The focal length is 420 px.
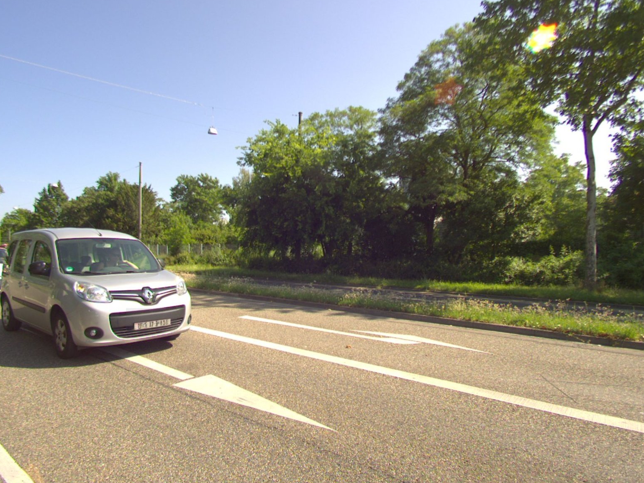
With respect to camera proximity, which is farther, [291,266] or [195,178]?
[195,178]

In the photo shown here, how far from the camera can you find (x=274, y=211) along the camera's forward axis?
2280 centimetres

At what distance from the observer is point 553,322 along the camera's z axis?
7531mm

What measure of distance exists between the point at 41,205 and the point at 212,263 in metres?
52.6

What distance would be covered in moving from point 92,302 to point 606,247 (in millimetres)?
23172

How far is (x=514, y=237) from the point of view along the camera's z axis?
774 inches

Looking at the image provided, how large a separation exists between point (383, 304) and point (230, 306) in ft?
12.5

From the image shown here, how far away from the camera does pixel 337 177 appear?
71.6ft

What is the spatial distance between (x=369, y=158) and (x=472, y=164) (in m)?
5.59

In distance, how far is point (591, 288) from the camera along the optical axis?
631 inches

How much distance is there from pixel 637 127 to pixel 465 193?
6.43 m

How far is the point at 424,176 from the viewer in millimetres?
22419

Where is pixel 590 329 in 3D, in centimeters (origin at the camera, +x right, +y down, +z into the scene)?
(423, 135, 701)

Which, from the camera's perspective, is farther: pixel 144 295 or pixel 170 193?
pixel 170 193

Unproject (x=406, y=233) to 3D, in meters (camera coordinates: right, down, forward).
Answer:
(4.83, -0.44, 24.78)

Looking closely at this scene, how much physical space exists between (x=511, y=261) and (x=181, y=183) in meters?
52.0

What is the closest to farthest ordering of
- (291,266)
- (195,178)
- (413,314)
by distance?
(413,314) → (291,266) → (195,178)

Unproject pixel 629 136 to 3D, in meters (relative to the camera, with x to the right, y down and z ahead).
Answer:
(11.63, -3.86, 16.93)

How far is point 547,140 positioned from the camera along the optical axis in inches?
854

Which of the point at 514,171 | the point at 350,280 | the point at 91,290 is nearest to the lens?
the point at 91,290

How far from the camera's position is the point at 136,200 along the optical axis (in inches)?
1929

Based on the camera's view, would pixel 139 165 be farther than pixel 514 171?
Yes

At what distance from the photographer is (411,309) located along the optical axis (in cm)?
879
